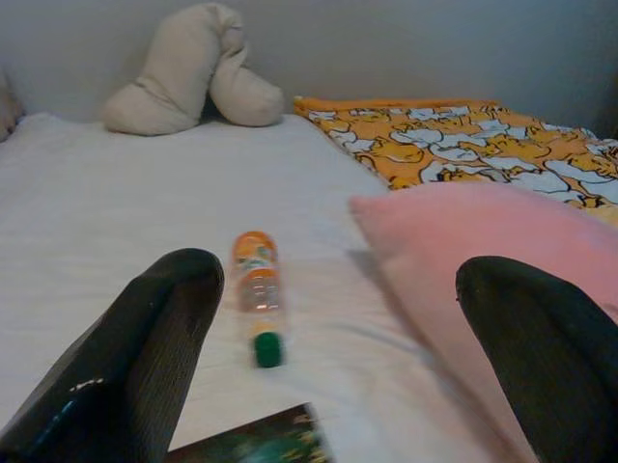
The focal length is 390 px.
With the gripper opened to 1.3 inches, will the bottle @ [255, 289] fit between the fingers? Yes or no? no
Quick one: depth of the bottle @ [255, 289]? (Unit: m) 0.424 meters
